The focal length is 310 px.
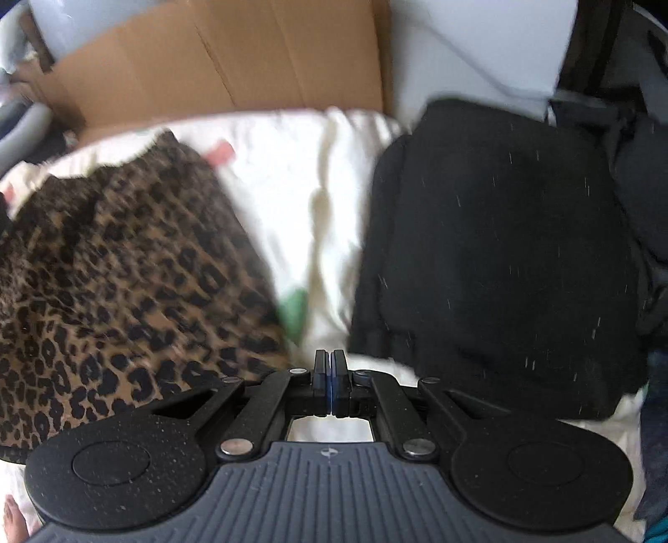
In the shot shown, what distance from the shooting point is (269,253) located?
25.4 centimetres

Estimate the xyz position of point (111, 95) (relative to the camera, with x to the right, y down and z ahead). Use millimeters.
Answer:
(-442, -375, 422)

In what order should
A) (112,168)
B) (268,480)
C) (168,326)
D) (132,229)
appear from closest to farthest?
(268,480), (168,326), (132,229), (112,168)

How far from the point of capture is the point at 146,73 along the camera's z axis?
36.1cm

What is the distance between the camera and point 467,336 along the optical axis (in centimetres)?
18.9

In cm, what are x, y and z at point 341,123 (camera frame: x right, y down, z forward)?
(1.1, -17.5, 31.6)

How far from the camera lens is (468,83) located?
273 millimetres

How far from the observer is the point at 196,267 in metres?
0.25

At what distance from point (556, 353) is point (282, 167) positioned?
0.955ft

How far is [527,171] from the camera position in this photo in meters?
0.23

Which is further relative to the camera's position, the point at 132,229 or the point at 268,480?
the point at 132,229

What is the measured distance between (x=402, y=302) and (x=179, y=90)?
46.4 cm

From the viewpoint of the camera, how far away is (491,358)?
0.18 metres

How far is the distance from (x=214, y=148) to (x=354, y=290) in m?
0.26

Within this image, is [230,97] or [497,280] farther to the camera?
[230,97]

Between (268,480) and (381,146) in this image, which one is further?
(381,146)

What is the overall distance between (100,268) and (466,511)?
0.35 m

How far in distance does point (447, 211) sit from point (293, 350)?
0.505ft

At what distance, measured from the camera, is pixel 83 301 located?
24.7cm

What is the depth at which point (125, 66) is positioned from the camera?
1.155 feet

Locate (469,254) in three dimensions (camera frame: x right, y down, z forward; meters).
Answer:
(0.098, -0.019, 0.206)

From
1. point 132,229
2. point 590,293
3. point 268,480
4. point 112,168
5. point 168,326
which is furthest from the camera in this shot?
point 112,168

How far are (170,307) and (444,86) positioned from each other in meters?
0.36
